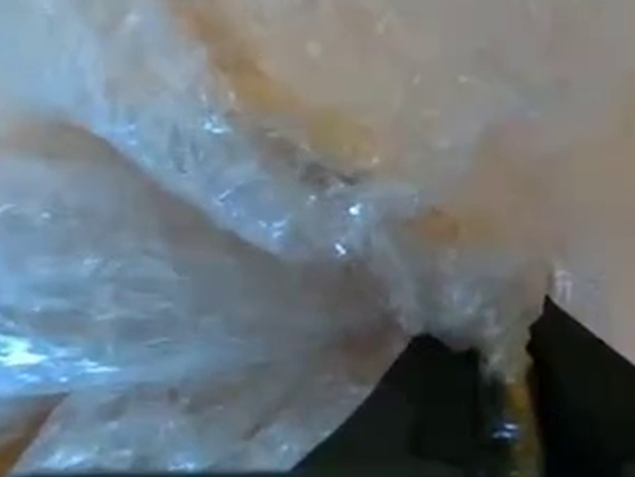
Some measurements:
Do you think point (598, 271) or point (473, 432) is closer to the camera?
A. point (598, 271) B. point (473, 432)
Answer: B
From the camera's viewpoint, is point (438, 13) closer in than point (538, 413)?
A. No B. Yes
Answer: A
From this vantage point, how far off is point (504, 28)?
A. 31.5 centimetres B. 20.9 centimetres
Answer: B
How far away from the viewer does point (442, 134) sit?
A. 6.0 centimetres B. 9.2 centimetres C. 14.2 centimetres D. 22.0 centimetres
Answer: D
